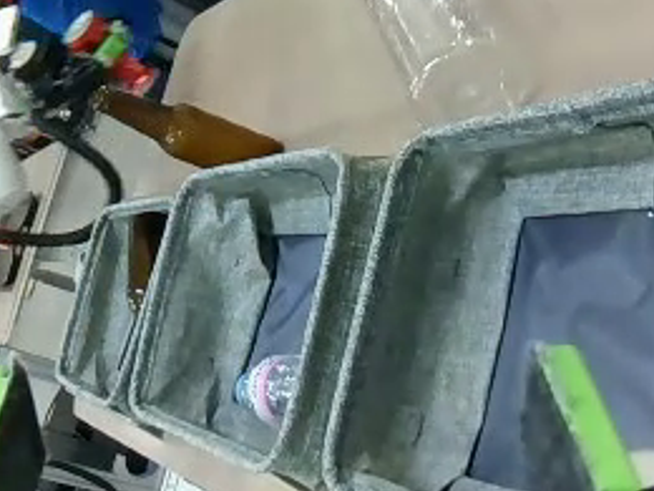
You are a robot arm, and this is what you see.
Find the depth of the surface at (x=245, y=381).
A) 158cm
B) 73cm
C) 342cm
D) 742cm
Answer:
B
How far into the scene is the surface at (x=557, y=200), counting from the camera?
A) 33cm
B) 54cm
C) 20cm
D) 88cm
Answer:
B
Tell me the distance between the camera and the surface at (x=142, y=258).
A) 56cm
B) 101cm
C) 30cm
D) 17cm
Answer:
B
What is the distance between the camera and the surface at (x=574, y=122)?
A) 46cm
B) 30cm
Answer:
A
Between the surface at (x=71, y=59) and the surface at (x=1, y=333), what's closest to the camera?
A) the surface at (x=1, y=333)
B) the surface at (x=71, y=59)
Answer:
B
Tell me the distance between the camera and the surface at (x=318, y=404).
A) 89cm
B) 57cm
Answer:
B
